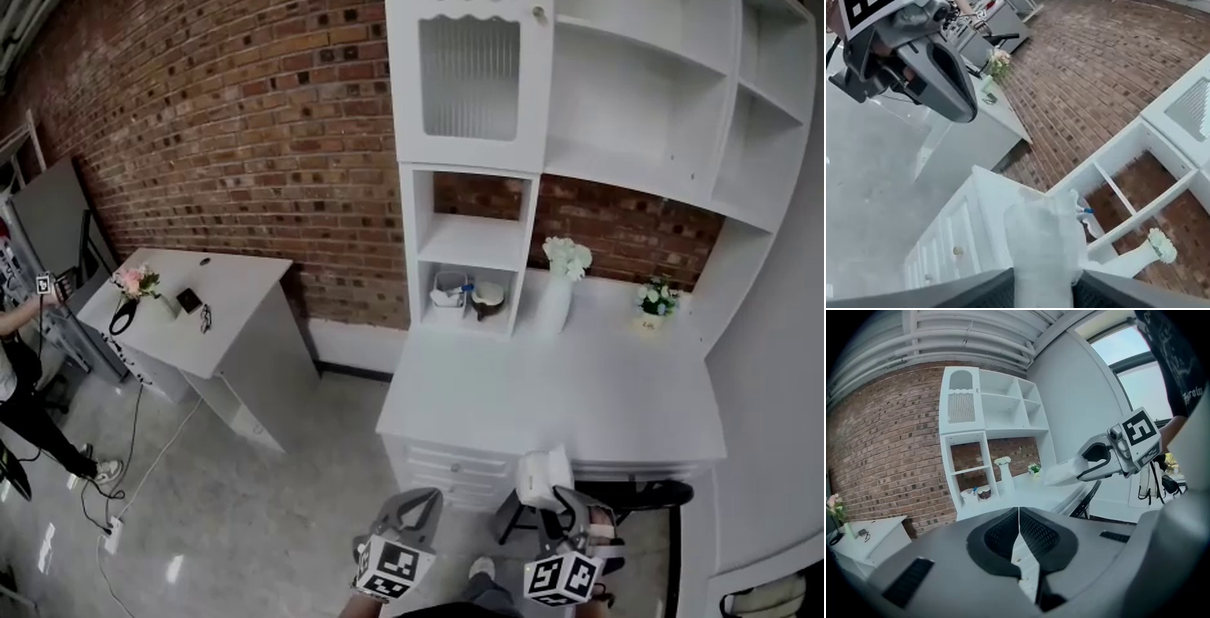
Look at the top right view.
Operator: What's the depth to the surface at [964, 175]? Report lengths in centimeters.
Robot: about 130.9 centimeters
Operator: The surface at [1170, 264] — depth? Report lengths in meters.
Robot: about 0.482 meters
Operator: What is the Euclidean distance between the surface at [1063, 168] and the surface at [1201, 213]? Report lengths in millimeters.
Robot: about 797 millimeters
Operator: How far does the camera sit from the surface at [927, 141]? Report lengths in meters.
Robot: about 1.367 meters
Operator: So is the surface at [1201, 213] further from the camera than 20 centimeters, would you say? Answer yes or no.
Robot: yes
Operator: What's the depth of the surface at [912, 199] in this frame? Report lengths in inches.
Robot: about 42.2 inches
